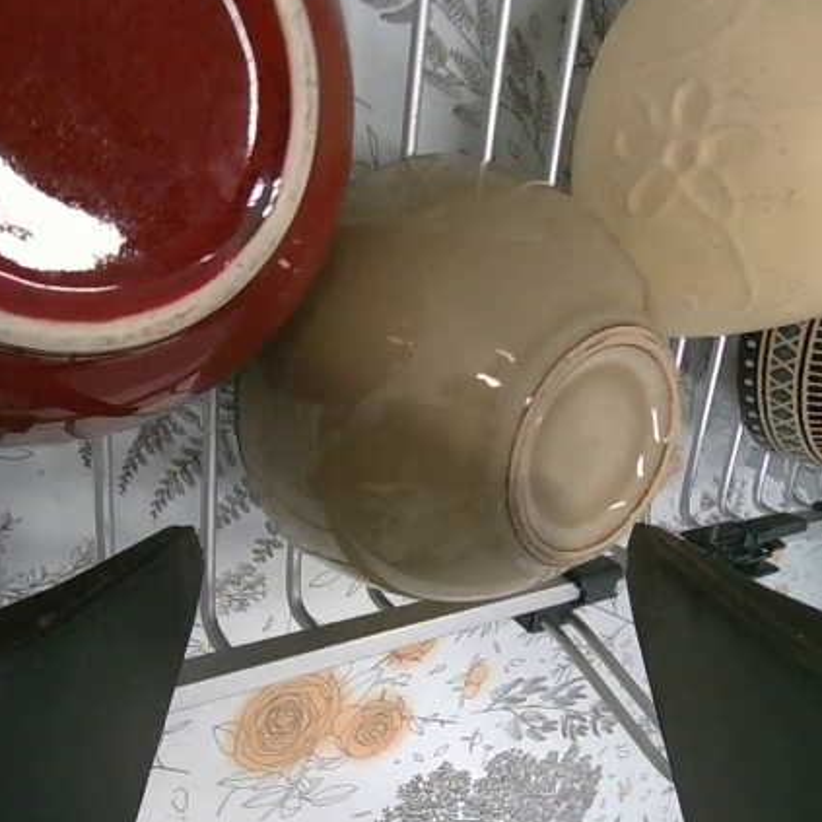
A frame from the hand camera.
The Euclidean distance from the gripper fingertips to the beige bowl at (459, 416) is 2.6 cm.
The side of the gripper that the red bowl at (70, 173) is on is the left.
